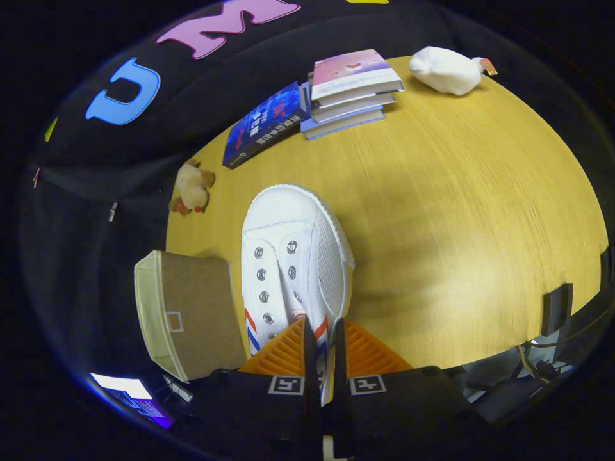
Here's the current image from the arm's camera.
Can you tell me whether the white shoe at (295, 269) or the storage box at (187, 314) is closer to the camera?
A) the white shoe B) the storage box
A)
Would you say the spot at pixel (478, 112) is behind the spot at pixel (211, 239), depth-wise, from the camera's view?
A) Yes B) No
B)
How far does the camera sit from the spot at pixel (308, 218)?
A) 56.3 cm B) 14.3 cm C) 28.4 cm
B)
distance the worktop at (456, 211) and the spot at pixel (362, 157)
A) 10.1 cm B) 5.6 cm C) 18.2 cm
C)
am i right that the worktop at (456, 211) is further from camera than the spot at pixel (314, 242)
A) Yes B) No
A)
How far is the spot at pixel (255, 283) from where the picture was taken?
A) 29.9 cm B) 15.0 cm
B)
Depth reading at the spot at pixel (428, 228)?
A) 7.8 cm B) 13.8 cm C) 43.1 cm D) 24.4 cm
D)
Say whether the spot at pixel (362, 157) is located less than 46 cm from the camera that shot this.
A) No B) Yes
B)
